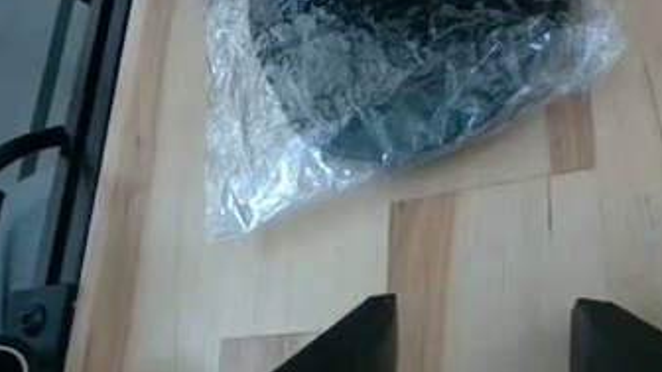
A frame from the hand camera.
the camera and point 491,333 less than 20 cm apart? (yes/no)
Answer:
yes
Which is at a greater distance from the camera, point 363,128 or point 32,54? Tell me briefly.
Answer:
I think point 32,54.
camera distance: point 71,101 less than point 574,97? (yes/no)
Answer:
no
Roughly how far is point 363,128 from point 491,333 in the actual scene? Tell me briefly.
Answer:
~5.2 cm
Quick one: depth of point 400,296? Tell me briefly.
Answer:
Close to 12.6 cm.
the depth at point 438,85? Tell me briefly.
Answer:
Estimated at 13.0 cm.
